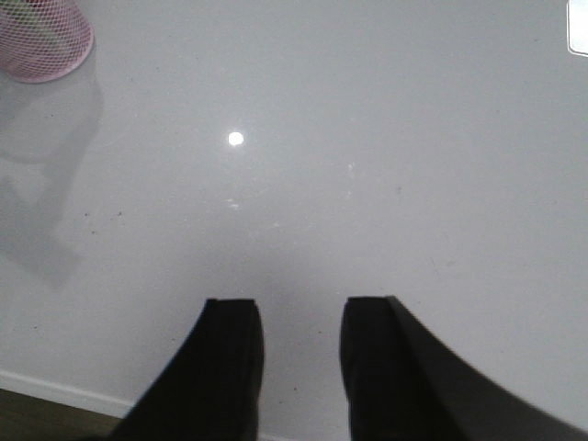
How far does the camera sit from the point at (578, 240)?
approximately 311 mm
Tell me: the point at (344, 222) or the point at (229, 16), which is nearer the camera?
the point at (344, 222)
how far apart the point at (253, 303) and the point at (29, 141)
approximately 318 mm
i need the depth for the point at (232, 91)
approximately 365 mm
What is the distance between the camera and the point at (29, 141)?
approximately 349 mm
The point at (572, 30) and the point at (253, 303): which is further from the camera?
the point at (572, 30)
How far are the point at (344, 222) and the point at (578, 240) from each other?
approximately 158 mm
